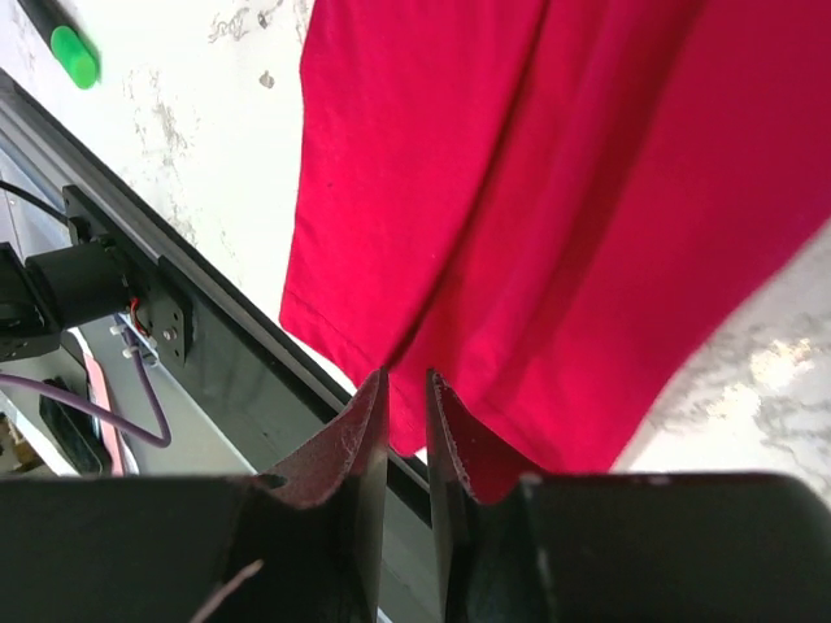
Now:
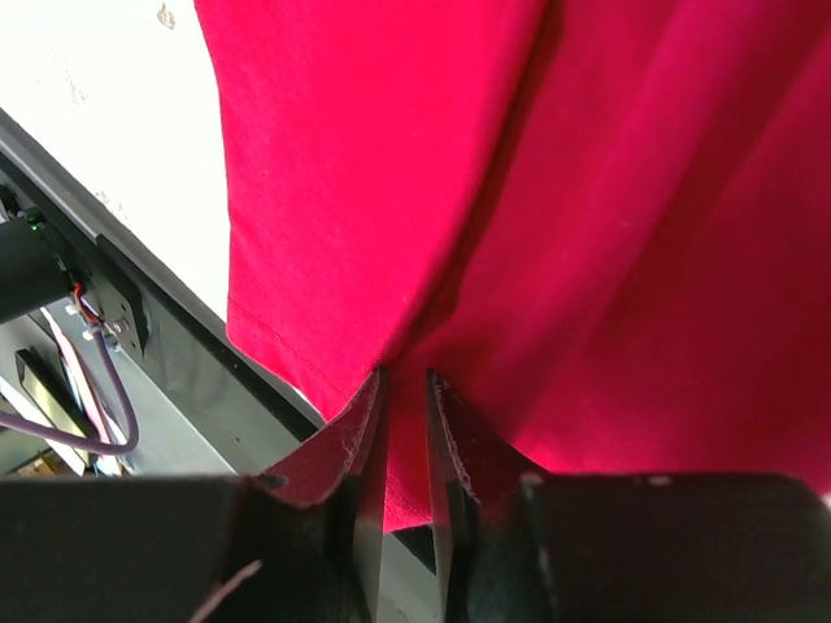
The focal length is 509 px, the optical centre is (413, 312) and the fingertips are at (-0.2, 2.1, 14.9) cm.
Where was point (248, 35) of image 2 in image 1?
[334, 87]
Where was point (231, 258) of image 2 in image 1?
[291, 256]
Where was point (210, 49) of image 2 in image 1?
[304, 98]
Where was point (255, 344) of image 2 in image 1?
[302, 326]
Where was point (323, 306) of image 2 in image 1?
[364, 287]
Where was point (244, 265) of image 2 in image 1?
[301, 259]
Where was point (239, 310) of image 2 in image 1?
[293, 298]
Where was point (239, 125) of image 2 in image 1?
[316, 150]
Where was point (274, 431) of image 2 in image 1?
[303, 421]
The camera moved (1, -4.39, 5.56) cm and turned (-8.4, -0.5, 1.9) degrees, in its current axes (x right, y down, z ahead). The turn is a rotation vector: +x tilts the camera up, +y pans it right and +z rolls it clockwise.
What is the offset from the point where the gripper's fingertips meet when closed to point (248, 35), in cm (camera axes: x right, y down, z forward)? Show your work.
Same point in image 1: (334, 87)
Lens distortion: small
Without the rotation = (334, 87) rotated by (8.4, 0.5, -1.9) degrees = (323, -6)
Disparity in x = 323 − 248 = 75 px
Pixels from centre = 323 − 413 = -90 px
Depth = (focal length × move right − pixels from centre × move ahead) ÷ disparity = (509 × 1 − (-90) × 5.56) ÷ 75 = (509 − (-500.4)) ÷ 75 = 1009.4 ÷ 75 = 13.5 cm
Right of the camera = (x − centre x) × depth ÷ focal length = (248 − 413) × 13.5 ÷ 509 = -4.4 cm
Down from the camera = (y − centre y) × depth ÷ focal length = (35 − 312) × 13.5 ÷ 509 = -7.3 cm
From the fingertips = (right, down, depth) − fingertips = (-4.4, -7.3, 13.5) − (-0.2, 2.1, 14.9) = (-4.2, -9.4, -1.4) cm
Would the fingertips close on that exact spot? no
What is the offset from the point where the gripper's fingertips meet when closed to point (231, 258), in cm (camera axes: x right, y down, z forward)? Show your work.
Same point in image 1: (291, 256)
Lens distortion: small
Without the rotation = (291, 256) rotated by (8.4, 0.5, -1.9) degrees = (289, 183)
Disparity in y = 183 − 258 = -75 px
Pixels from centre = 183 − 312 = -129 px
Depth = (focal length × move down − pixels from centre × move ahead) ÷ disparity = (509 × (-4.39) − (-129) × 5.56) ÷ (-75) = (-2234.51 − (-717.24)) ÷ (-75) = -1517.27 ÷ (-75) = 20.2 cm
Right of the camera = (x − centre x) × depth ÷ focal length = (231 − 413) × 20.2 ÷ 509 = -7.2 cm
Down from the camera = (y − centre y) × depth ÷ focal length = (258 − 312) × 20.2 ÷ 509 = -2.1 cm
From the fingertips = (right, down, depth) − fingertips = (-7.2, -2.1, 20.2) − (-0.2, 2.1, 14.9) = (-7.0, -4.2, 5.3) cm
Would the fingertips close on that exact spot? no
